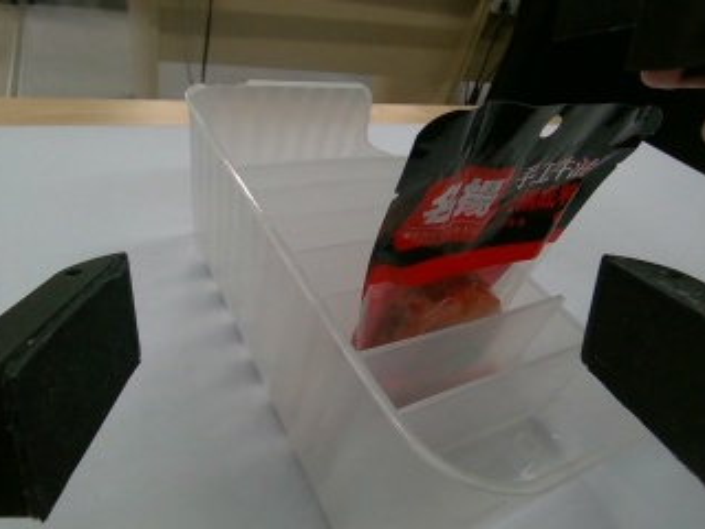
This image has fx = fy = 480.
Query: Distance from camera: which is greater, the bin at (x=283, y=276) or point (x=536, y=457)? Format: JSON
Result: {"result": "point (x=536, y=457)"}
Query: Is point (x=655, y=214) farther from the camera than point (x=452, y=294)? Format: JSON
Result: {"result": true}
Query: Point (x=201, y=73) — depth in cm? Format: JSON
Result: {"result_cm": 144.7}
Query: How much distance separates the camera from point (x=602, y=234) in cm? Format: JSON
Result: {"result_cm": 42.8}
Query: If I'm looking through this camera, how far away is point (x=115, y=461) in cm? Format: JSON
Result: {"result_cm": 18.0}
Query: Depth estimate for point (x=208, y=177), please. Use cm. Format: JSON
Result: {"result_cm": 22.4}
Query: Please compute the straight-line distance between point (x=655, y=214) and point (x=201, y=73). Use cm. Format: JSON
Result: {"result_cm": 134.2}
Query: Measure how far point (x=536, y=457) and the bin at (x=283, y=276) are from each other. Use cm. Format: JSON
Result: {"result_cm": 15.7}
